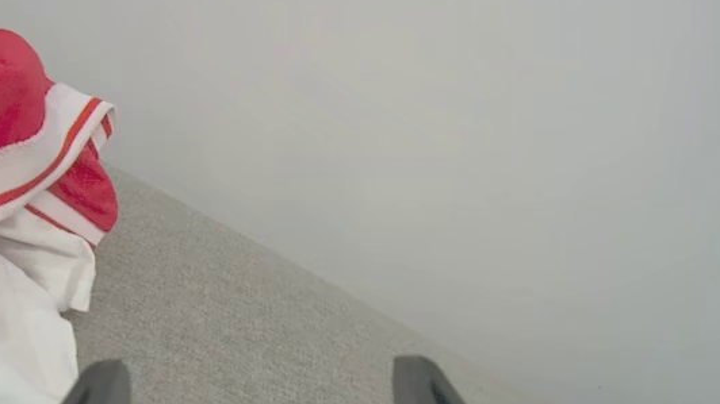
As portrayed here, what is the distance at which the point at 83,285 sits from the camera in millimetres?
250

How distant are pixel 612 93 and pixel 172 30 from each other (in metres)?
0.360

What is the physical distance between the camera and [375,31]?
0.539 metres

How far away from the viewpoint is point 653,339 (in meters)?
0.709

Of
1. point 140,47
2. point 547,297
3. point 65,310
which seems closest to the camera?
point 65,310

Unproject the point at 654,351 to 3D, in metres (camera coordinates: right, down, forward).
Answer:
(0.299, 0.156, 0.716)

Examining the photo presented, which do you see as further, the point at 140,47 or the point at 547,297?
the point at 547,297

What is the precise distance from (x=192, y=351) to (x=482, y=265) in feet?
1.340

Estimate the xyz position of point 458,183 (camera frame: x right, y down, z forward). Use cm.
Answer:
(8.3, -1.5, 60.5)

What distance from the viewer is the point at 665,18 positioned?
0.570m

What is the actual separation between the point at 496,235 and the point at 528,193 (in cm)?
4.7

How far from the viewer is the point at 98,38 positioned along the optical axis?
0.509 meters

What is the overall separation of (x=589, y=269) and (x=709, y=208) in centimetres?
11.6

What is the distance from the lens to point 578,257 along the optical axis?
65.5cm

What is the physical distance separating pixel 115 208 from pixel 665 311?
59.2 centimetres

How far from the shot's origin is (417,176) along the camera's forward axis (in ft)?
1.956

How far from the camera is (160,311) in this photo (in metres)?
0.291

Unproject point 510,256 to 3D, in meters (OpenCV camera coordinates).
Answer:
(0.137, 0.052, 0.643)

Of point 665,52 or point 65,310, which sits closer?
point 65,310

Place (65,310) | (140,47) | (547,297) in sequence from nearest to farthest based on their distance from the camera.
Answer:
(65,310) → (140,47) → (547,297)

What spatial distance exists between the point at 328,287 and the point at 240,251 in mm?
62

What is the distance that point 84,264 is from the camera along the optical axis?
25.4 cm

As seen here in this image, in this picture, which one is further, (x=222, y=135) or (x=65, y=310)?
(x=222, y=135)
